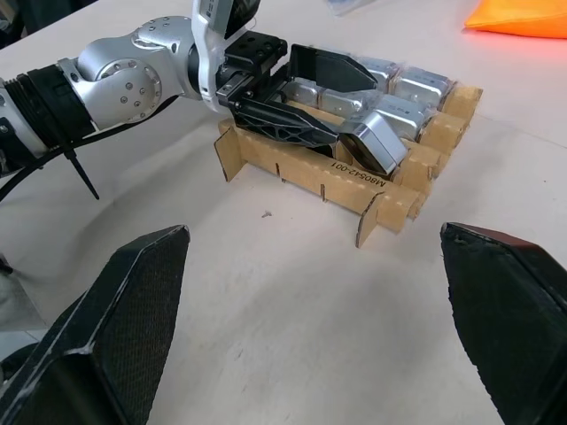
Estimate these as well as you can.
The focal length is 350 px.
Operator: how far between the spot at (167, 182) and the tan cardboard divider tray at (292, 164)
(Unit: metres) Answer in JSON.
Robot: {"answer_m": 0.122}
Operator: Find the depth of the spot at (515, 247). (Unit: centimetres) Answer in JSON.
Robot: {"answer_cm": 7.2}
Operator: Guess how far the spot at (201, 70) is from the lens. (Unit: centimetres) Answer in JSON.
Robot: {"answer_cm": 24.8}
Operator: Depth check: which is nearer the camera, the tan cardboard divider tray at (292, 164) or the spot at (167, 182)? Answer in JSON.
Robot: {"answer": "tan cardboard divider tray at (292, 164)"}
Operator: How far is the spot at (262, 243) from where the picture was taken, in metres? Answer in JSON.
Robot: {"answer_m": 0.269}
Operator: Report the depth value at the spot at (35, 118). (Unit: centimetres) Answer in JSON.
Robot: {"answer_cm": 24.3}
